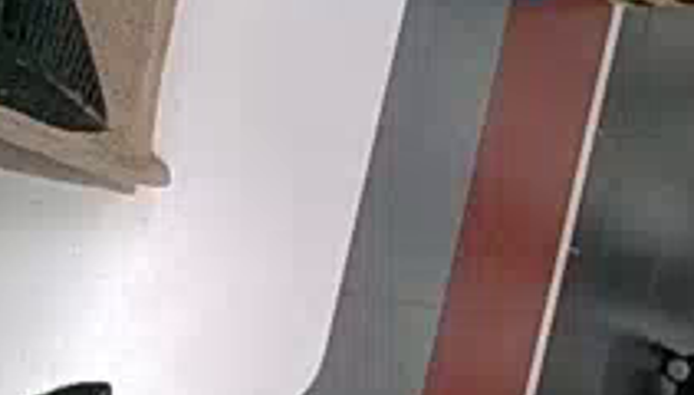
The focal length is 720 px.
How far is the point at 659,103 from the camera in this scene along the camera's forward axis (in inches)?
144.04

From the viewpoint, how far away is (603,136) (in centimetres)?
309.8

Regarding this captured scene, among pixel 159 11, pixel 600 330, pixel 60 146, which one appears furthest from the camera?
pixel 600 330

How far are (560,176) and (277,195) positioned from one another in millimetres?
2519

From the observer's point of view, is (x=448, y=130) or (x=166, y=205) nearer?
(x=166, y=205)

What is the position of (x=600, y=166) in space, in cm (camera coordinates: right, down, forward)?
(111.7, -13.6, 313.3)

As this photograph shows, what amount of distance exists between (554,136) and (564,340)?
980mm

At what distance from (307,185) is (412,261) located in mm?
1606

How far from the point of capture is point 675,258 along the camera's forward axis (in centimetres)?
447.4

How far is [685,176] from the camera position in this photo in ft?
14.250

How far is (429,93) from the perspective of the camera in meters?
1.974

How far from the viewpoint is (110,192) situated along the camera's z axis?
34.4 cm

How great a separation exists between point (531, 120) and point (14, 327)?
2.350 meters

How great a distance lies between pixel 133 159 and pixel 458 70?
6.004 feet

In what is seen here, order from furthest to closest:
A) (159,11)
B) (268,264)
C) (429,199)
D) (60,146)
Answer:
(429,199), (268,264), (159,11), (60,146)

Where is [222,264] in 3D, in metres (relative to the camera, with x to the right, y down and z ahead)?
(-0.070, 0.038, 0.403)

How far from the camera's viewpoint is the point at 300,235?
451 mm

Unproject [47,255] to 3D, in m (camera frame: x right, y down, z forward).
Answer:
(-0.133, 0.026, 0.320)

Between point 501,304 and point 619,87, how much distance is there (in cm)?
126.6

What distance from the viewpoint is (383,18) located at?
49.0cm

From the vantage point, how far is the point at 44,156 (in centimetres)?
28.5

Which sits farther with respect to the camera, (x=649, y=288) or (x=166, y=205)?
(x=649, y=288)

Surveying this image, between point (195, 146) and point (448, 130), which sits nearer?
point (195, 146)
